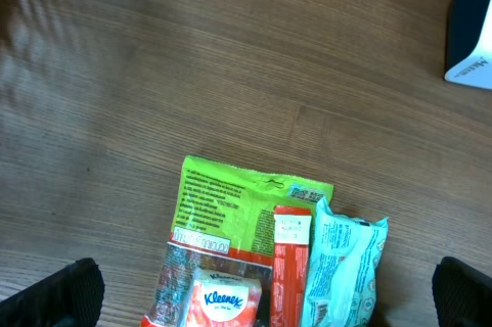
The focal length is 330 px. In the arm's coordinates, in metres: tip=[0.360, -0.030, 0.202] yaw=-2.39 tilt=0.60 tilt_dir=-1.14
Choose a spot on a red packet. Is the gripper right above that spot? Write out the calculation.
Red packet: at (293, 218)
Spot straight below the gripper: (219, 223)
Error right in the image ~ 0.063 m
Error up in the image ~ 0.004 m
Image right, in the arm's axes = (cos(yaw), sin(yaw)) = (cos(-2.39), sin(-2.39)) = (-0.731, -0.683)
Image up, in the arm's axes = (-sin(yaw), cos(yaw)) = (0.683, -0.731)
Move = error right * image right + error up * image up = 0.063 * (-0.731, -0.683) + 0.004 * (0.683, -0.731) = (-0.043, -0.046) m
New position = tip + move = (0.360, -0.030) + (-0.043, -0.046) = (0.317, -0.076) m
Distance to move = sqrt((-0.043)**2 + (-0.046)**2) = 0.063 m
Lined up (within 0.02 m)? 0.063 >= 0.02, so no
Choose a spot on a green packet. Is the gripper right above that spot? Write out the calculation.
Green packet: at (229, 194)
Spot straight below the gripper: (219, 223)
Error right in the image ~ 0.008 m
Error up in the image ~ 0.024 m
Image right, in the arm's axes = (cos(yaw), sin(yaw)) = (cos(-2.39), sin(-2.39)) = (-0.731, -0.683)
Image up, in the arm's axes = (-sin(yaw), cos(yaw)) = (0.683, -0.731)
Move = error right * image right + error up * image up = 0.008 * (-0.731, -0.683) + 0.024 * (0.683, -0.731) = (0.011, -0.023) m
New position = tip + move = (0.360, -0.030) + (0.011, -0.023) = (0.371, -0.053) m
Distance to move = sqrt(0.011**2 + (-0.023)**2) = 0.025 m
Lined up (within 0.02 m)? 0.025 >= 0.02, so no
